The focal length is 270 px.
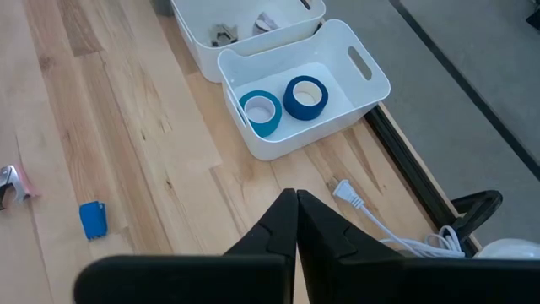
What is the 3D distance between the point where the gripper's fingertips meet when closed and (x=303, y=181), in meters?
0.265

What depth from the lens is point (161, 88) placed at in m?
0.393

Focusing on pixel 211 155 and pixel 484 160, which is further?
pixel 484 160

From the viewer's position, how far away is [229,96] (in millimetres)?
340

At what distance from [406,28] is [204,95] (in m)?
1.837

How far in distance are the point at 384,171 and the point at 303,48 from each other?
0.214 meters

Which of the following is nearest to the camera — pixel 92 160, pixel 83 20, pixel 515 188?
pixel 92 160

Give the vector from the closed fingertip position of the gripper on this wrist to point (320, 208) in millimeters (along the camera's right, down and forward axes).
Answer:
(5, -1, -25)

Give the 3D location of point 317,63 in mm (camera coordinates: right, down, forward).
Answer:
(75, -143, 442)

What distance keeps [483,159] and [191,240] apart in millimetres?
1662

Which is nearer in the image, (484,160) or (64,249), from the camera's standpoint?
(64,249)

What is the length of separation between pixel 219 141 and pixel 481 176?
1547 mm

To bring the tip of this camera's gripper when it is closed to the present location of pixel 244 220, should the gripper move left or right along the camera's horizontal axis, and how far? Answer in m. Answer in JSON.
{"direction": "left", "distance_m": 0.044}

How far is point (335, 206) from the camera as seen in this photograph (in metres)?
0.365

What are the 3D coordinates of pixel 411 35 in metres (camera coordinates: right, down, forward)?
(0.902, -0.757, 1.755)

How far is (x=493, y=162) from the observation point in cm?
144.6

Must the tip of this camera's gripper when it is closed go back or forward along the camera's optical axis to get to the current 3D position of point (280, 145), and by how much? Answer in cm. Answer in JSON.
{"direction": "forward", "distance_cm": 20.7}

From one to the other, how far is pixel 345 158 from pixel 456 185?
4.168 feet

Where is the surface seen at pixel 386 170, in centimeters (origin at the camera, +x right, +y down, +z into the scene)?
(16.6, 2.5, 39.6)

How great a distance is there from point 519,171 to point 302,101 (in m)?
1.670

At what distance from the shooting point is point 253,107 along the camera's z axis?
0.385 m

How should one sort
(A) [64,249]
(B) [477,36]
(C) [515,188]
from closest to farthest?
(A) [64,249]
(C) [515,188]
(B) [477,36]

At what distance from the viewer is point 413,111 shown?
4.928ft

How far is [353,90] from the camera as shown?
0.412m

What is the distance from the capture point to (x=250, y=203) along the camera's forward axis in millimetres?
349

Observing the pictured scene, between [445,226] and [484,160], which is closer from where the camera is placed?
[445,226]

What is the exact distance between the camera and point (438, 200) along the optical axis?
372mm
